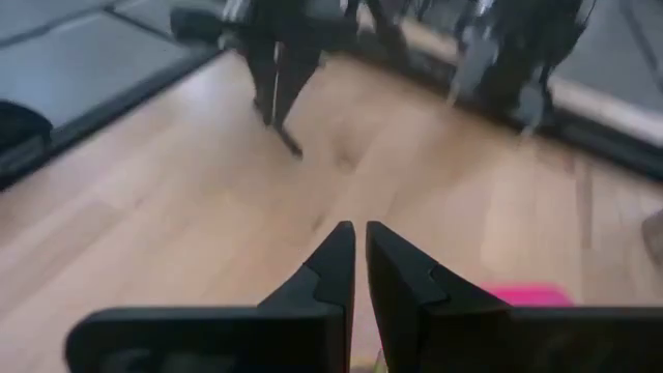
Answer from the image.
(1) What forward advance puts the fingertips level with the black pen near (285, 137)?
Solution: Close to 263 mm.
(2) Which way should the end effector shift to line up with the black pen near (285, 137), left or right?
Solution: Hmm, left.
